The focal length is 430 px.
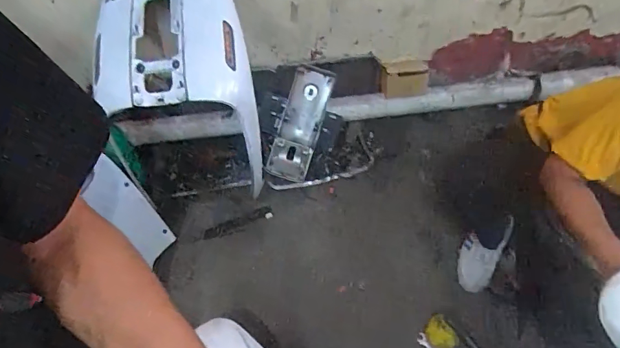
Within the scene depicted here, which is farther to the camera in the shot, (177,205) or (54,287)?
(177,205)

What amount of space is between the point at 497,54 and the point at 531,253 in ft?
2.178

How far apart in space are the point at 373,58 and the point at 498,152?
503mm

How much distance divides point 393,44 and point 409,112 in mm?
242

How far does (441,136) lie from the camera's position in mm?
1475

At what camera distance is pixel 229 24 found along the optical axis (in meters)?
1.074

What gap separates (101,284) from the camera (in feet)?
1.194

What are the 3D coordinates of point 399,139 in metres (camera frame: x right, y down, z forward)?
(0.314, -0.121, 1.495)

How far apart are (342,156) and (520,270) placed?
0.642 metres

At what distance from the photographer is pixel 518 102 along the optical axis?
1488 millimetres

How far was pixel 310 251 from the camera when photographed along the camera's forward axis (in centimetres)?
141.3

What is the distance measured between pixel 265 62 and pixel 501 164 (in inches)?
32.15

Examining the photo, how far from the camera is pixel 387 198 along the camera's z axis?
4.700 feet

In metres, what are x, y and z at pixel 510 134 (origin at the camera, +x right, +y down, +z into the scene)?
(0.627, -0.124, 1.329)

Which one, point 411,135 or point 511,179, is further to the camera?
point 411,135

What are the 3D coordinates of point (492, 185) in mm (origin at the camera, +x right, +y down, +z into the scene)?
(561, 35, 1307)

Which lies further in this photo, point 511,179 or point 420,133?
point 420,133

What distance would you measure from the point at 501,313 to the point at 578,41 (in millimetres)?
916

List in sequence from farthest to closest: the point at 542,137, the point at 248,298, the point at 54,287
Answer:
the point at 248,298 → the point at 542,137 → the point at 54,287

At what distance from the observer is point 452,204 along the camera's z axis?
1364 millimetres

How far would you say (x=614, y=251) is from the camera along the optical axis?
3.508ft

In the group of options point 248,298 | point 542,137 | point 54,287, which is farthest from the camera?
point 248,298

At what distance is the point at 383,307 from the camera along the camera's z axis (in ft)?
4.332
